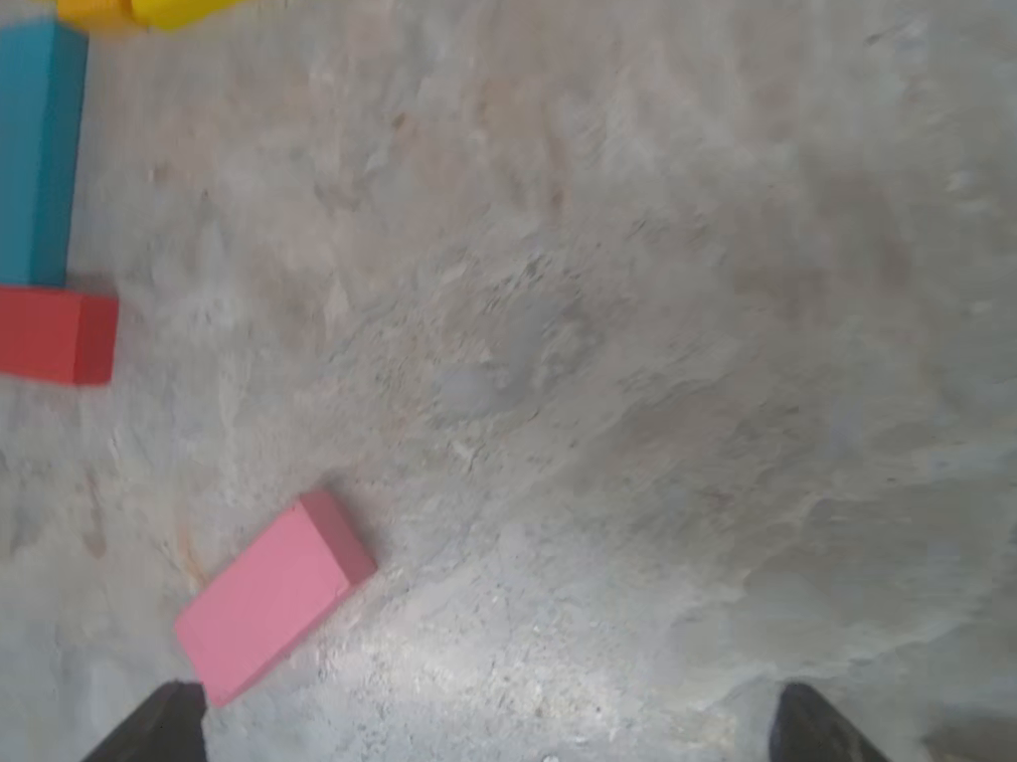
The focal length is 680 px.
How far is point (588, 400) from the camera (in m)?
0.179
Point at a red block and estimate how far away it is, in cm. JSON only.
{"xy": [35, 330], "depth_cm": 23.5}
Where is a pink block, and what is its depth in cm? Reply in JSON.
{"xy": [304, 564], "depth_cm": 19.2}
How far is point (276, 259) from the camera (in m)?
0.219
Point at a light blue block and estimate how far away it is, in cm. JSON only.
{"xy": [42, 49], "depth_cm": 24.4}
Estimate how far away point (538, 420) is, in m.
0.183
